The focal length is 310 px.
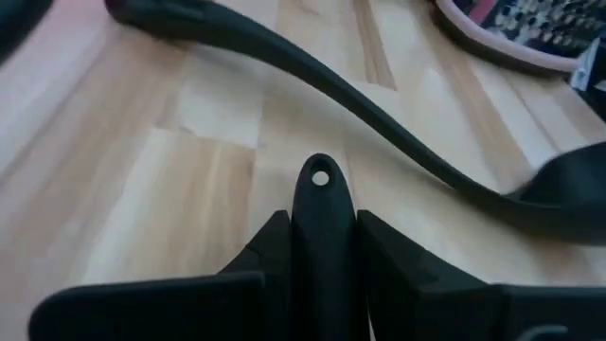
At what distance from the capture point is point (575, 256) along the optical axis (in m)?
0.130

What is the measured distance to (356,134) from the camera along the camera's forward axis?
0.431 feet

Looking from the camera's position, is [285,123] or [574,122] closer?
[285,123]

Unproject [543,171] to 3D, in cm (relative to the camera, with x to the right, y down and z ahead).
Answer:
(10.4, -0.1, 13.3)

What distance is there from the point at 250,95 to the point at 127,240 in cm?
7.3

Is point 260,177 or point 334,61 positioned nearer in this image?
point 260,177

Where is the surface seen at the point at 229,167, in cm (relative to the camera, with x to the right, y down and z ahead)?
(-2.5, -0.2, 10.2)

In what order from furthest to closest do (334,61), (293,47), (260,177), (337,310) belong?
(334,61), (293,47), (260,177), (337,310)

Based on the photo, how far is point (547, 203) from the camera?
0.124 metres

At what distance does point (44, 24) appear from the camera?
0.115m

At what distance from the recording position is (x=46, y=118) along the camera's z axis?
9.3cm

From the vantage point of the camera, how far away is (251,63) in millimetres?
139

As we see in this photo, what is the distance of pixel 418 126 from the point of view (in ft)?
0.490

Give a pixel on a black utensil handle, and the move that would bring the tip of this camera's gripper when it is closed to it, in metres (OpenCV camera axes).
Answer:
(320, 205), offset (-0.005, -0.010, -0.017)

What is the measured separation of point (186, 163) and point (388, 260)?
0.068 m

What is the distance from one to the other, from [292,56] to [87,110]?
0.247 ft

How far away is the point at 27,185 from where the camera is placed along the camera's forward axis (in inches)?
3.18
